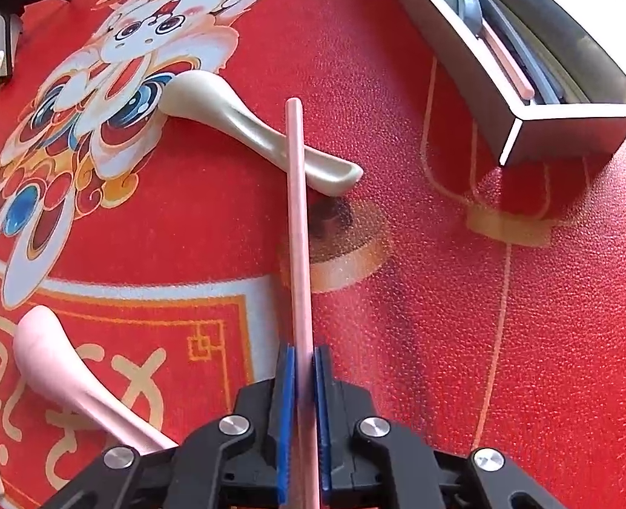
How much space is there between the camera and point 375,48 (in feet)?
0.667

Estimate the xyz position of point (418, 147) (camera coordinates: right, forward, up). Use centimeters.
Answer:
(5.0, 16.7, 5.1)

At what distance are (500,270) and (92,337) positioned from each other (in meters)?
0.182

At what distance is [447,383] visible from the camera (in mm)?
123

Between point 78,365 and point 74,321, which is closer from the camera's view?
point 78,365

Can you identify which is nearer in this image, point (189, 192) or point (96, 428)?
point (96, 428)

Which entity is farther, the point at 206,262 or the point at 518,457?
the point at 206,262

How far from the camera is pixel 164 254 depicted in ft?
0.531

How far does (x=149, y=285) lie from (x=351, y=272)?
9.0cm

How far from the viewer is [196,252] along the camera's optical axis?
160mm

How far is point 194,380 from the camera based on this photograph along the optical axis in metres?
0.136

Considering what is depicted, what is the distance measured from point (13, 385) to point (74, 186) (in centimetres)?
12.5

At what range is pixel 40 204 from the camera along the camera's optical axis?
19.3 cm

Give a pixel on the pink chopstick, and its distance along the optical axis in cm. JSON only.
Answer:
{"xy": [298, 217], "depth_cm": 14.6}

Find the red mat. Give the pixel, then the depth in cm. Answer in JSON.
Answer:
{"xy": [547, 340], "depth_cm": 12.2}

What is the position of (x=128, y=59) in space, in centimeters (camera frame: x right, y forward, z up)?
(-14.8, 24.5, 15.9)

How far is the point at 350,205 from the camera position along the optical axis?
158mm

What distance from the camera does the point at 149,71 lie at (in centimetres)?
23.0

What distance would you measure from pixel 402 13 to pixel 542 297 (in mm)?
209
